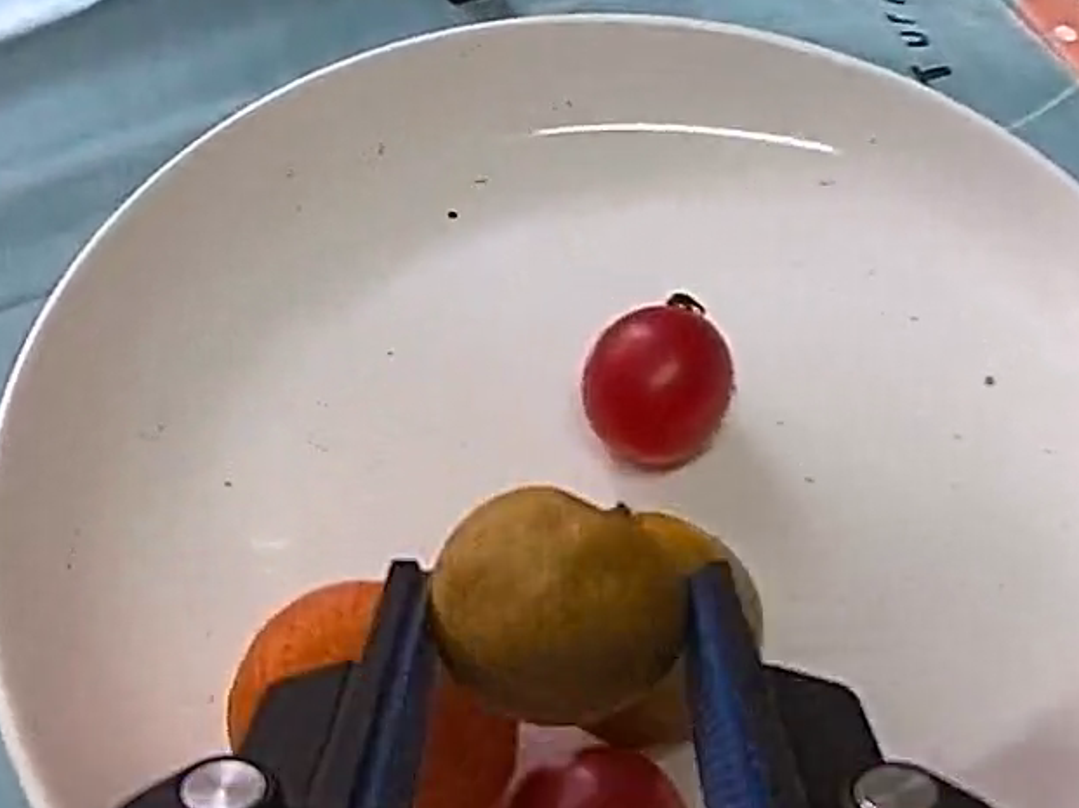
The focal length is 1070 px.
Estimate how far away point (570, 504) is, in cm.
11.7
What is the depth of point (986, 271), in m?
0.251
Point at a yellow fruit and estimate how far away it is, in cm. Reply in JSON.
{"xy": [558, 607], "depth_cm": 10.8}
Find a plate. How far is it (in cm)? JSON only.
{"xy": [984, 473], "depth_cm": 22.2}
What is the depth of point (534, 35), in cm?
27.1
